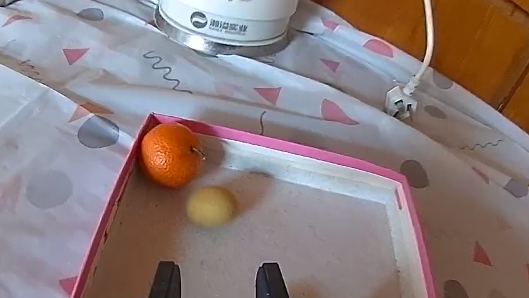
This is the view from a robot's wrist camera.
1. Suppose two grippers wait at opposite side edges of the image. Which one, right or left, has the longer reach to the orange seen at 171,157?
Right.
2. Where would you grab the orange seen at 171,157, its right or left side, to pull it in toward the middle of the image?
Right.
